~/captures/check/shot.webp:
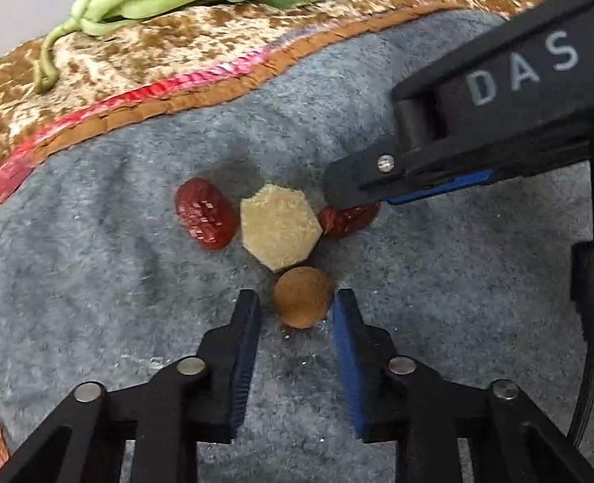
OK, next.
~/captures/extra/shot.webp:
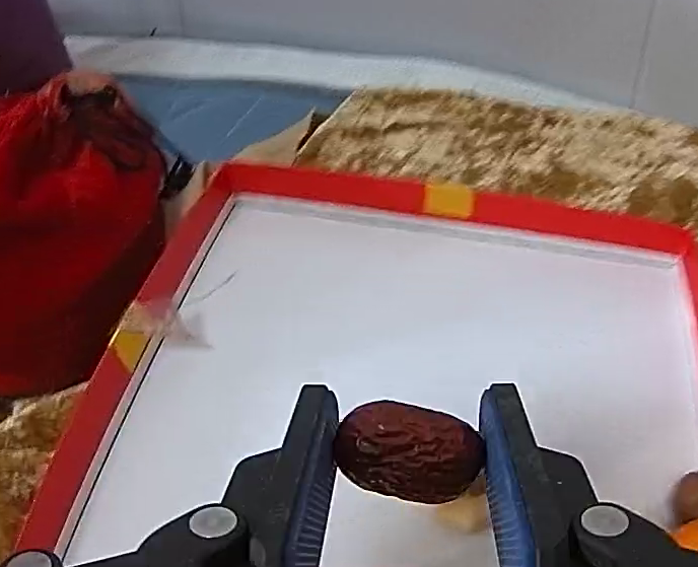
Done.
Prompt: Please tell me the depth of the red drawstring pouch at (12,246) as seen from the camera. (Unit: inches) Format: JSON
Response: {"answer_in": 9.3}

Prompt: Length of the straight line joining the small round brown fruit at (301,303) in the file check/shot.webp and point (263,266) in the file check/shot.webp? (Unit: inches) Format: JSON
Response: {"answer_in": 0.9}

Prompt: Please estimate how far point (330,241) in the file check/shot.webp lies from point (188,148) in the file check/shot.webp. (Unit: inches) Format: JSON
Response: {"answer_in": 2.8}

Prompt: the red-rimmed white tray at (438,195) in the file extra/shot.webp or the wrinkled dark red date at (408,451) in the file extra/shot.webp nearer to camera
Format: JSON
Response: {"answer": "wrinkled dark red date"}

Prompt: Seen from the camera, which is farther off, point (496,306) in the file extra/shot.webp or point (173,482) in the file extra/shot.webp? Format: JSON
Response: {"answer": "point (496,306) in the file extra/shot.webp"}

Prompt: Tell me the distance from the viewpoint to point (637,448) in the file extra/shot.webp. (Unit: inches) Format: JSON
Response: {"answer_in": 9.5}

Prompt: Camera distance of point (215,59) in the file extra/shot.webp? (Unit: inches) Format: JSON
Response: {"answer_in": 18.8}

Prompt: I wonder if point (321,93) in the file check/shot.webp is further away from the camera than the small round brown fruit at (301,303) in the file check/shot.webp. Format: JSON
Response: {"answer": true}

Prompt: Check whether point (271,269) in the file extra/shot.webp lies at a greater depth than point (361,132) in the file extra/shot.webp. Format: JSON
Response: {"answer": false}

